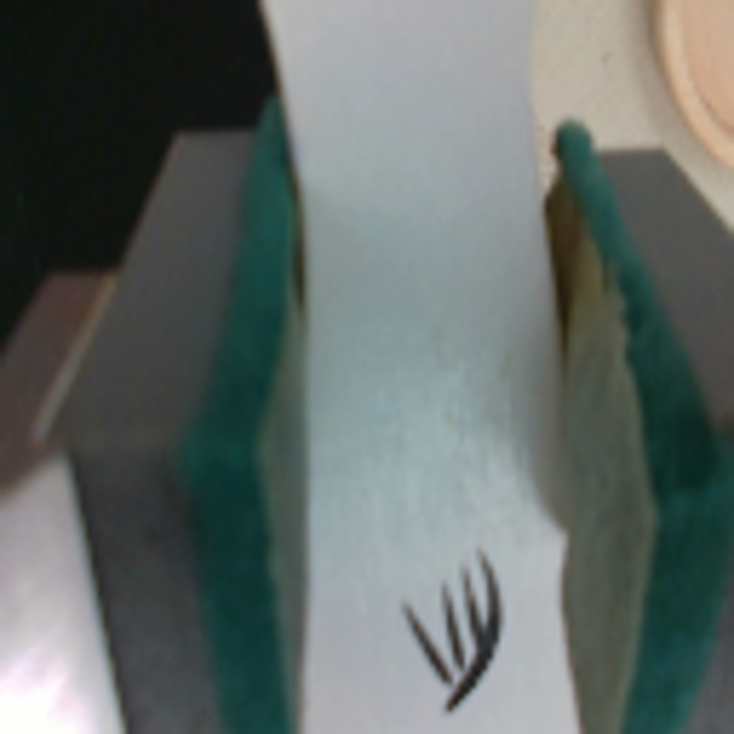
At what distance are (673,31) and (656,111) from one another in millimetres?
29

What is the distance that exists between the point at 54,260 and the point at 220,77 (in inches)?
4.32

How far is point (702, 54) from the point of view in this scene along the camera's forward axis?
31.5 cm

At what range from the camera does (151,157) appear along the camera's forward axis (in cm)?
33.0

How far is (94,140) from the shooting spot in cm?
32.6

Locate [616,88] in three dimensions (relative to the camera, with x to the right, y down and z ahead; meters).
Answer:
(0.116, -0.099, 0.326)

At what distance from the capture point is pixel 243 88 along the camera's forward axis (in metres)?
0.319

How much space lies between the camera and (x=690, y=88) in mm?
319

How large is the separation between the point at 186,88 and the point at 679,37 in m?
0.221

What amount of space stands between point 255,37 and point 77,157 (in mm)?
95

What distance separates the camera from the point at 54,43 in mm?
307

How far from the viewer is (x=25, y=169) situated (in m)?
0.328

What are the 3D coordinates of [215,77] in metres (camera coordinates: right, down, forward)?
(-0.068, -0.101, 0.318)

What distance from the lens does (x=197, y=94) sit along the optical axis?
321 mm
